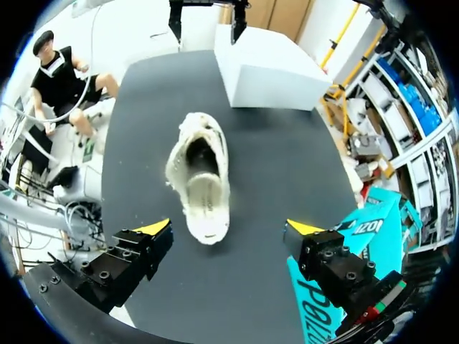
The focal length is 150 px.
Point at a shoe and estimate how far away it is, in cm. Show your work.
Location: (201, 179)
Opposite edges: (167, 180), (228, 177)
Size in pixels = √((228 - 167)² + (180 - 177)²) = 61 px
Physical size ≈ 8.9 cm
Depth = focal length × physical size / size in pixels = 150 × 8.9 / 61 = 21.9 cm
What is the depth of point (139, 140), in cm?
31.9
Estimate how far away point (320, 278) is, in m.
0.05
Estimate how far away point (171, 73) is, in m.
0.42
